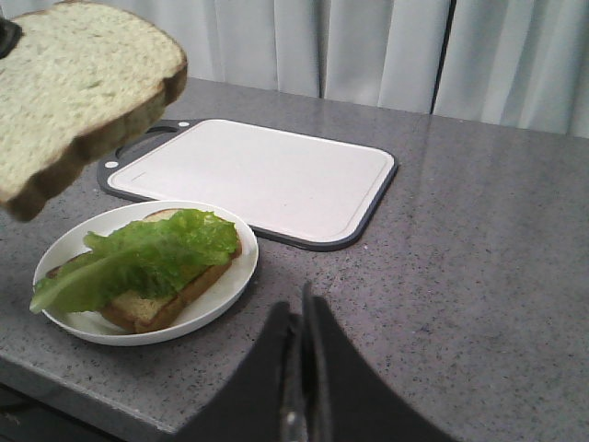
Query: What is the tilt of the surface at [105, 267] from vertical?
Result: Approx. 37 degrees
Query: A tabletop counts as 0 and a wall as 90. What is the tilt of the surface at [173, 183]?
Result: Approx. 0 degrees
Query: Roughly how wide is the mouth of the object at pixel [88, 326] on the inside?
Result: Approx. 0.18 meters
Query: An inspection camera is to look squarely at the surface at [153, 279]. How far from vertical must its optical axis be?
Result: Approx. 36 degrees
